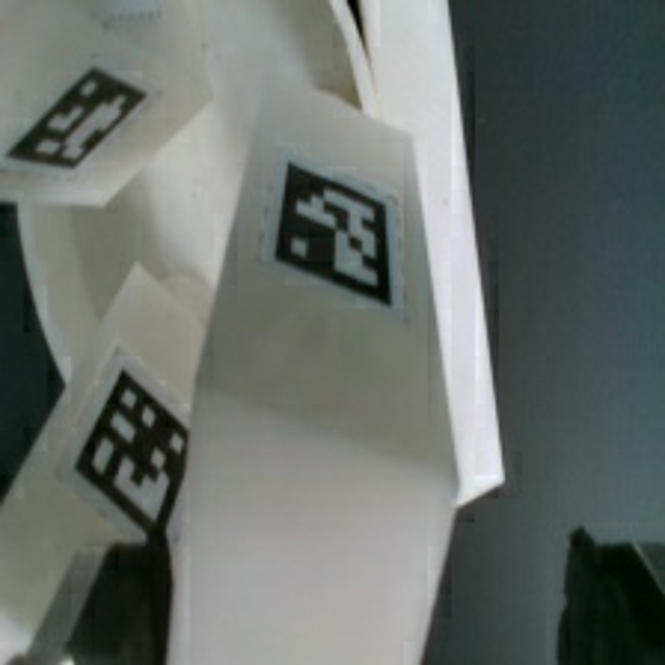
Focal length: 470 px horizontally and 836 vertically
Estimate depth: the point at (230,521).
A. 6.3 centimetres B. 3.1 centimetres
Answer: A. 6.3 centimetres
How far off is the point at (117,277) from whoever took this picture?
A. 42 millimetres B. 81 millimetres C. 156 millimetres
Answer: C. 156 millimetres
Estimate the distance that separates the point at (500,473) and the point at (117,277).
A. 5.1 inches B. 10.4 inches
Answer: A. 5.1 inches
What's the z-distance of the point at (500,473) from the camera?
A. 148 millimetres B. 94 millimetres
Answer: A. 148 millimetres
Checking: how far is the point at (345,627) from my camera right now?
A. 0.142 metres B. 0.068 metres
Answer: B. 0.068 metres
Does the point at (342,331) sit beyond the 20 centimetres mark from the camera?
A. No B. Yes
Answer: A. No
